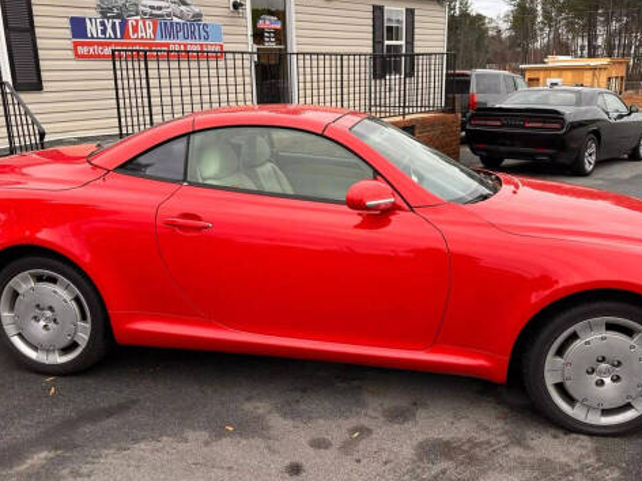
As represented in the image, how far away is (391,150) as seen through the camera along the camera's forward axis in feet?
10.8

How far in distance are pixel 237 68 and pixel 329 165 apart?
843 cm

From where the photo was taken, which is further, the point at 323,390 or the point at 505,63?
the point at 505,63

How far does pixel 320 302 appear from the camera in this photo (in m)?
2.99

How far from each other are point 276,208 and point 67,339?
4.59 ft

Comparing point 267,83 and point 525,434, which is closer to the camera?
point 525,434

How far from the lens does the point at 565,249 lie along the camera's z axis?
2704 millimetres

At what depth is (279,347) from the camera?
3116mm

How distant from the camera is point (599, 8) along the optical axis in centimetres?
5770

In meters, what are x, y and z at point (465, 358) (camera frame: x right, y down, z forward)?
(0.68, 0.55, 2.92)

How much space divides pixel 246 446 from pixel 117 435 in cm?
62

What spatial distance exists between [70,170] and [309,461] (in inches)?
79.6

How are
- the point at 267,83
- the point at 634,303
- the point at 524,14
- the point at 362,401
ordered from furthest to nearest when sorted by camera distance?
the point at 524,14 > the point at 267,83 > the point at 362,401 > the point at 634,303

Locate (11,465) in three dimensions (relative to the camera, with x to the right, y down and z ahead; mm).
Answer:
(-1310, 954, 2706)

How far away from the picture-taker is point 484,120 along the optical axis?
9.98 metres

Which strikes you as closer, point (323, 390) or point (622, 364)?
point (622, 364)

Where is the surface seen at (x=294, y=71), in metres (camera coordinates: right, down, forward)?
(-0.49, -3.17, 11.63)

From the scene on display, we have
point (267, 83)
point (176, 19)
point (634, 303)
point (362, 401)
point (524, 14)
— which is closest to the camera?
point (634, 303)

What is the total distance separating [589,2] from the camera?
2287 inches

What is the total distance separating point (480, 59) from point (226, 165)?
68.5 metres

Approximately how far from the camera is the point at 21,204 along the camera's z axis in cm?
334

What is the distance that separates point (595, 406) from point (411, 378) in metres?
0.97

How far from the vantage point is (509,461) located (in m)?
2.67
